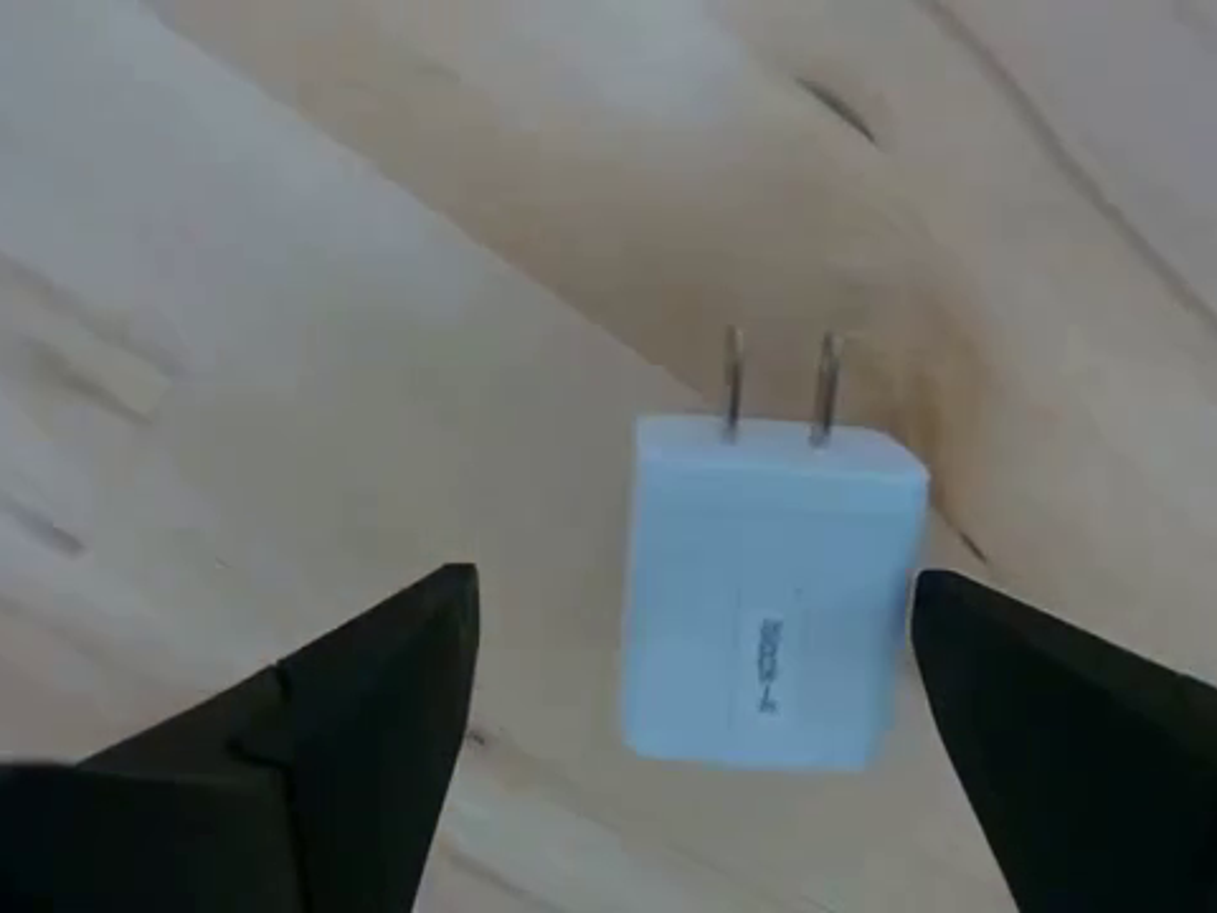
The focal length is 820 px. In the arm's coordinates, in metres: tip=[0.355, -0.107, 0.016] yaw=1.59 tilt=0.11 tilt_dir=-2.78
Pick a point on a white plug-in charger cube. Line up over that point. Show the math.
White plug-in charger cube: pixel (774, 622)
Spot straight below the gripper: (701, 596)
Error right in the image ≈ 0.010 m
Error up in the image ≈ -0.003 m
Image right, in the arm's axes = (cos(yaw), sin(yaw)) = (cos(1.59), sin(1.59)) = (-0.019, 1.000)
Image up, in the arm's axes = (-sin(yaw), cos(yaw)) = (-1.000, -0.019)
Move = error right × image right + error up × image up = 0.010 × (-0.019, 1.000) + (-0.003) × (-1.000, -0.019) = (0.003, 0.010) m
New position = tip + move = (0.355, -0.107) + (0.003, 0.010) = (0.358, -0.097) m
Length of the move = √(0.003² + 0.010²) = 0.010 m
Lined up before the move (within 0.02 m)? 0.010 < 0.02, so yes
